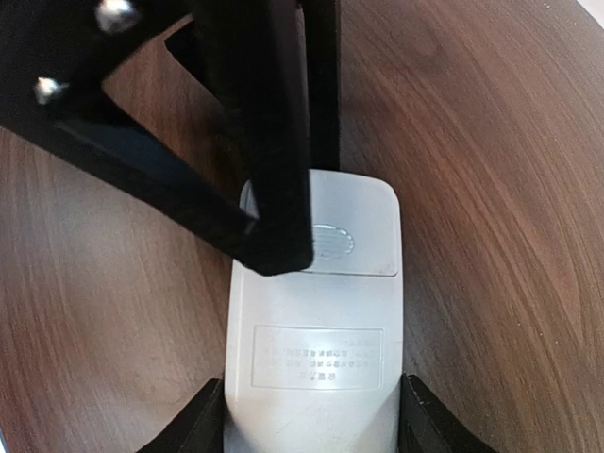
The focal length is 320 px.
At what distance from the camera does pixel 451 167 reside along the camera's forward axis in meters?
0.135

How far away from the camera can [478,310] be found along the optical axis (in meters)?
0.114

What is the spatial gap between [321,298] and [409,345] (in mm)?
44

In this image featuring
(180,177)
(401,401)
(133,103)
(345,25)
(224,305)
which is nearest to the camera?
(180,177)

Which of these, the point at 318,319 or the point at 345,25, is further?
the point at 345,25

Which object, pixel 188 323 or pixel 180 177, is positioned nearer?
pixel 180 177

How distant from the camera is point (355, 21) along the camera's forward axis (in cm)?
16.3

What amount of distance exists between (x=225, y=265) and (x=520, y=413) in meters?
0.140

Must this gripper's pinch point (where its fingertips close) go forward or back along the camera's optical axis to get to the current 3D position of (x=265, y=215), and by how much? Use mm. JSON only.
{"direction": "back", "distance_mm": 29}

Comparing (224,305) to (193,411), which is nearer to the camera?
(193,411)

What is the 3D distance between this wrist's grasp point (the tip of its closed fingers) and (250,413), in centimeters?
2.3

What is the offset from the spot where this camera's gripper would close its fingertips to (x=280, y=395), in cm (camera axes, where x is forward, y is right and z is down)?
(-1.2, -0.9, -0.7)

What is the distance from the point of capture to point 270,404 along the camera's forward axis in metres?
0.079

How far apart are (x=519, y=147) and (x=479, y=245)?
71 millimetres

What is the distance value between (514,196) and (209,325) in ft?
0.484

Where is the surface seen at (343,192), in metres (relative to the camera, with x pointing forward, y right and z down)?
(0.103, 0.012, -0.010)

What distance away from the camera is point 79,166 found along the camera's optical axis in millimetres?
53

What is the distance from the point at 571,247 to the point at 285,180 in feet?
0.538

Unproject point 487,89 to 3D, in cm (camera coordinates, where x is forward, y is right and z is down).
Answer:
(15.8, 10.8, -8.1)

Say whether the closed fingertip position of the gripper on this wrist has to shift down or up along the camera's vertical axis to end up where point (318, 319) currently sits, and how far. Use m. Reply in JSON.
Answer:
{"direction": "up", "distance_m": 0.028}

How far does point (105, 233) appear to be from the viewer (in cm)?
10.8

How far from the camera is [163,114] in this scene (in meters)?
0.128

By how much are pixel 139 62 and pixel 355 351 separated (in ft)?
0.544

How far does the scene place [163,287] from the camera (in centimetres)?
10.5

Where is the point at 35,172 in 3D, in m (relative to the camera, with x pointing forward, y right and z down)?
(0.111, -0.128, -0.025)

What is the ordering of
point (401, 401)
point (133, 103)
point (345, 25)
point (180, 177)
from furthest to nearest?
point (345, 25), point (133, 103), point (401, 401), point (180, 177)

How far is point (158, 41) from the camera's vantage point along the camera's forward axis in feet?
0.470
